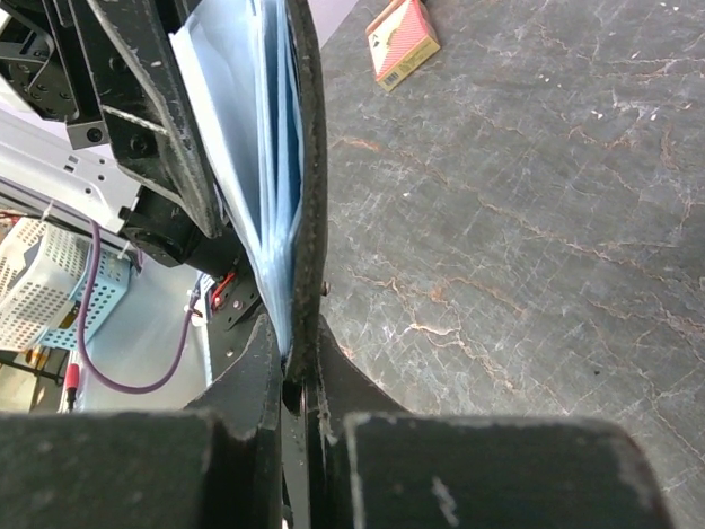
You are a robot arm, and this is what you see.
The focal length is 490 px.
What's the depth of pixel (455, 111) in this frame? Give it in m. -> 0.423 meters.
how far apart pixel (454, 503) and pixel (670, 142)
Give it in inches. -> 12.3 inches.
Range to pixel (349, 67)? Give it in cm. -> 59.8 centimeters.
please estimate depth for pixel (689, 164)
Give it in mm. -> 272 millimeters.
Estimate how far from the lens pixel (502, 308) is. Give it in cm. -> 31.1 centimeters.
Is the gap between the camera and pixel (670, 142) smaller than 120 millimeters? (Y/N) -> N.
